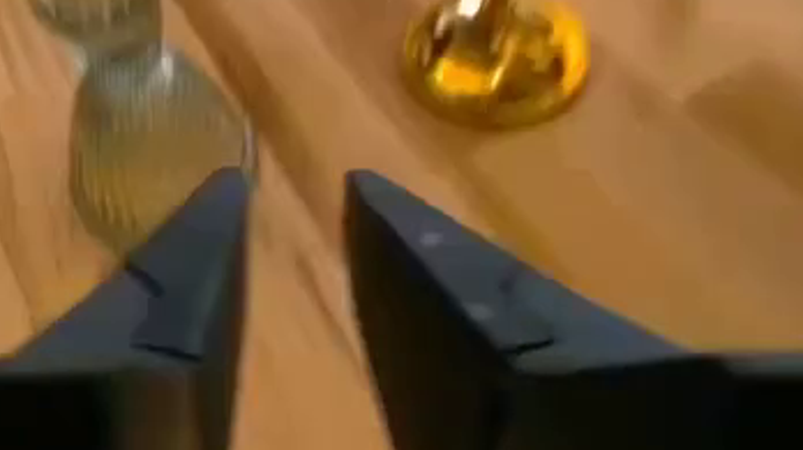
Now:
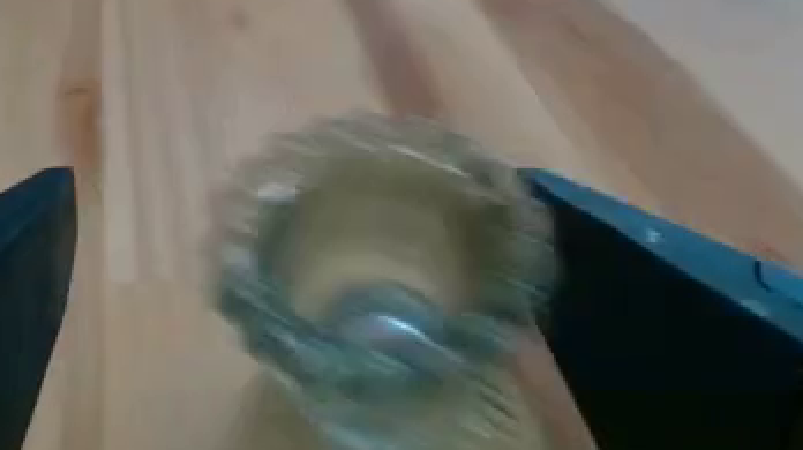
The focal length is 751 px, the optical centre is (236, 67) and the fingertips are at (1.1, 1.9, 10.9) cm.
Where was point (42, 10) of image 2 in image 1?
out of view
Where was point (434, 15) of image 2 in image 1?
out of view
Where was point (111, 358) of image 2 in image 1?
[8, 136]
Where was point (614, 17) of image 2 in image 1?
out of view
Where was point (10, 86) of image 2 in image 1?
out of view
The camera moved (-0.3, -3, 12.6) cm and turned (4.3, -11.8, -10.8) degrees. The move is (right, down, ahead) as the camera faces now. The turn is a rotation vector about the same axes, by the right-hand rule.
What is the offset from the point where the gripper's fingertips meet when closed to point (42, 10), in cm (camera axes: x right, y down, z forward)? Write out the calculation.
Same point in image 1: out of view, so can't triangulate
Depth by eye: about 29.8 cm
Right of the camera = (x - centre x) * depth / focal length = (42 - 236) * 29.8 / 751 = -7.7 cm
Down from the camera = (y - centre y) * depth / focal length = (10 - 67) * 29.8 / 751 = -2.3 cm
Offset = (right, down, depth) - fingertips = (-7.7, -2.3, 29.8) - (1.1, 1.9, 10.9) = (-8.8, -4.2, 18.9) cm
If I closed now, would that point be between the fingertips? no
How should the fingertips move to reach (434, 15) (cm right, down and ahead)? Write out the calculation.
Same point in image 1: out of view, so can't triangulate
Depth by eye: about 25.7 cm
Right of the camera = (x - centre x) * depth / focal length = (434 - 236) * 25.7 / 751 = 6.8 cm
Down from the camera = (y - centre y) * depth / focal length = (15 - 67) * 25.7 / 751 = -1.8 cm
Offset = (right, down, depth) - fingertips = (6.8, -1.8, 25.7) - (1.1, 1.9, 10.9) = (5.7, -3.7, 14.8) cm
If I closed now, would that point be between the fingertips? no
